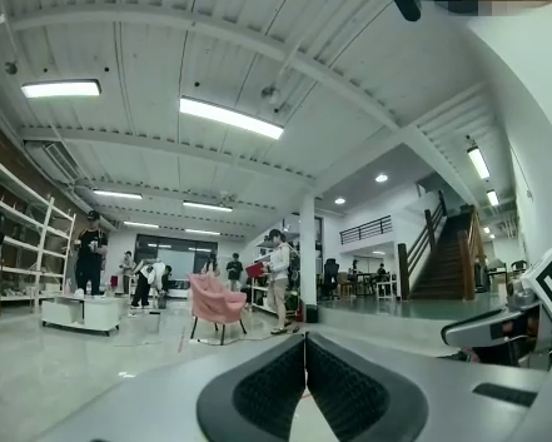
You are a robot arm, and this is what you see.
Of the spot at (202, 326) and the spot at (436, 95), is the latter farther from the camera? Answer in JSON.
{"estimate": false}

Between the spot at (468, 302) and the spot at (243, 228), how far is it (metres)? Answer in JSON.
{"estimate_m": 5.82}

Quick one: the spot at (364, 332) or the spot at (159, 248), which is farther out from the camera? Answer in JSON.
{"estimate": "spot at (159, 248)"}

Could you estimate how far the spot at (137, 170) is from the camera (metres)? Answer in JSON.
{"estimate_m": 3.70}

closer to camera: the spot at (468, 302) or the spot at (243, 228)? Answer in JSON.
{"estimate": "spot at (468, 302)"}

